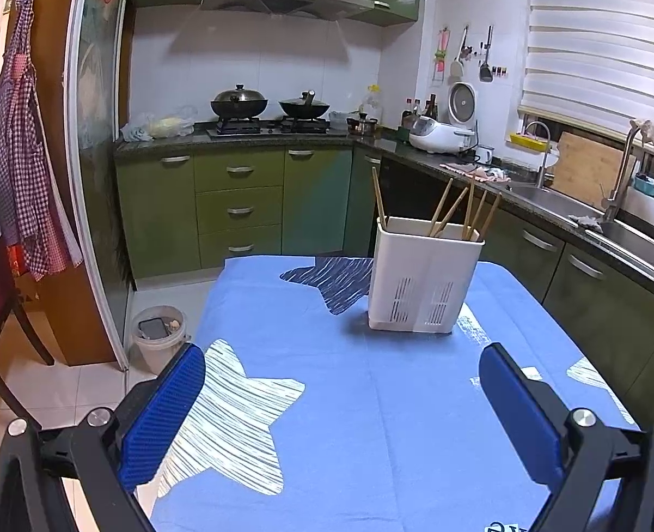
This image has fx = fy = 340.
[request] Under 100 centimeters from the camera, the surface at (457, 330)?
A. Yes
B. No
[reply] A. Yes
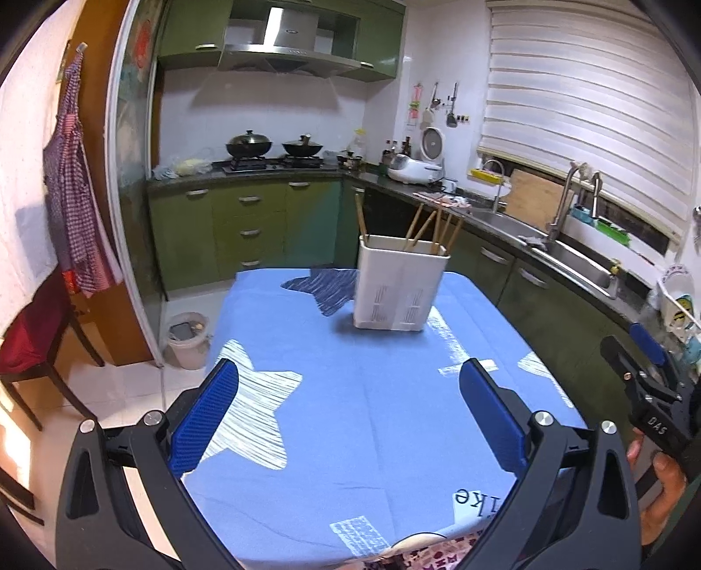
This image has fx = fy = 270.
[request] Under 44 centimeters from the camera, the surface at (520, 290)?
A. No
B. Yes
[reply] A. No
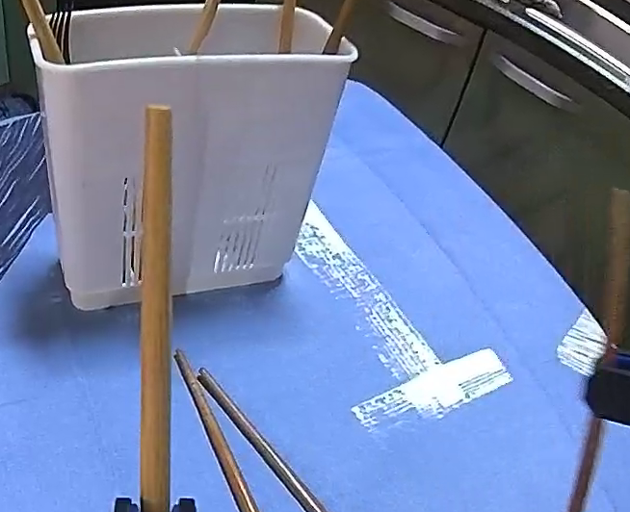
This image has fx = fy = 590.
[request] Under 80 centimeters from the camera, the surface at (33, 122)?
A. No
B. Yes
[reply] B. Yes
